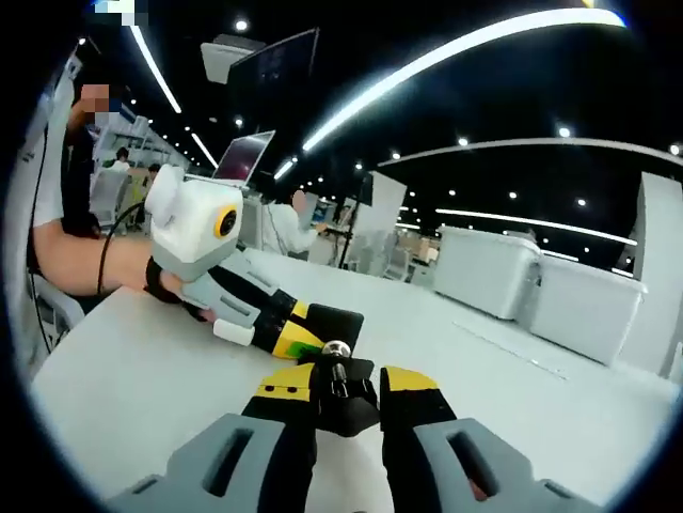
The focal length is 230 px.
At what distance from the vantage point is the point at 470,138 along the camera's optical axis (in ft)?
8.973

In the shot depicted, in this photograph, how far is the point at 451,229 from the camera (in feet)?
2.751

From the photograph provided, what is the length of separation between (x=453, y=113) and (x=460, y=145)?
644mm

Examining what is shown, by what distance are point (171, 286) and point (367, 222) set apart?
4146 millimetres

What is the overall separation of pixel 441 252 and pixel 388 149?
3749mm

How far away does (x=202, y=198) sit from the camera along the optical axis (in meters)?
0.125

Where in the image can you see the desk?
[117, 374]

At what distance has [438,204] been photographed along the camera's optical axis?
498.1 cm

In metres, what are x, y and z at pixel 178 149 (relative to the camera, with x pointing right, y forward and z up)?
(-4.381, 3.914, 2.740)

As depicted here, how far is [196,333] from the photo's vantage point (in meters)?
0.154

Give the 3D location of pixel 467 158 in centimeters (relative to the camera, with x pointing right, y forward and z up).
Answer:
(209.3, 342.1, 179.5)

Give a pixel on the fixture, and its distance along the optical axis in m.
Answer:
(333,321), 0.185 m

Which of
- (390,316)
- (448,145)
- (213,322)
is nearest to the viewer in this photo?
(213,322)

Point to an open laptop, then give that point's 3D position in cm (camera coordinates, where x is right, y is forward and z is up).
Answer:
[243, 158], at (-43.6, 76.7, 39.7)

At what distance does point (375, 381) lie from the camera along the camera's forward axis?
17.9 cm

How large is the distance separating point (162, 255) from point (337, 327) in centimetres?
15.3

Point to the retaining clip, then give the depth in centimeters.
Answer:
[336, 351], 15.2 centimeters

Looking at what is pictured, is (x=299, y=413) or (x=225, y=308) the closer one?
(x=299, y=413)

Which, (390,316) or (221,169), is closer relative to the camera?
(390,316)

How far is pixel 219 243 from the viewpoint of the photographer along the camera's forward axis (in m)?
0.154

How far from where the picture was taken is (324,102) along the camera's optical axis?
2862mm
